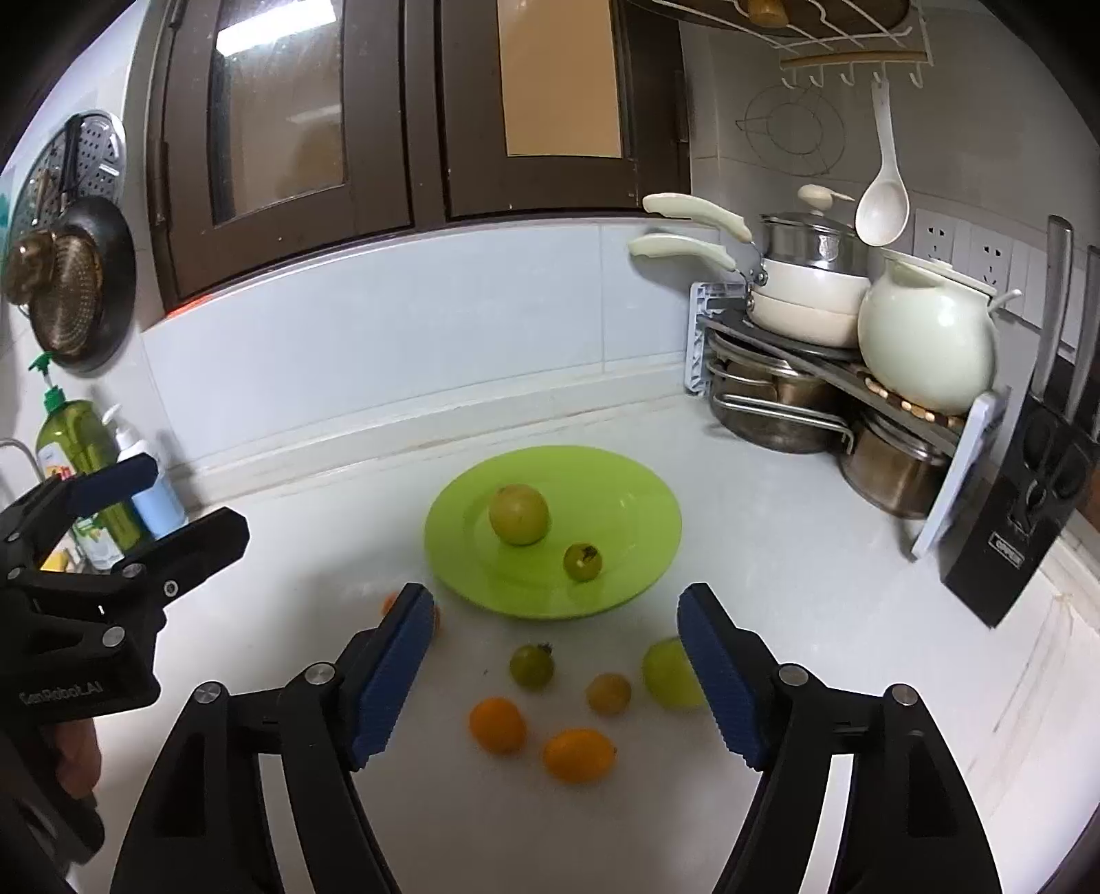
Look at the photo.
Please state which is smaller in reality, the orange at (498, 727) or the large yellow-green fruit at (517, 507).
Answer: The orange.
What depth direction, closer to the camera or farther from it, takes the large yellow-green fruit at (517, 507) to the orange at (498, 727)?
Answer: Closer.
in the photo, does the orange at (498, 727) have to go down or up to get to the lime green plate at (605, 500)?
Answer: Up.
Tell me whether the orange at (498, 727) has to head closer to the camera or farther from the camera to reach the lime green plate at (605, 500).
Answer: Farther.
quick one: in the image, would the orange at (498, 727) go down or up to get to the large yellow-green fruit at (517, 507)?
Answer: Up.
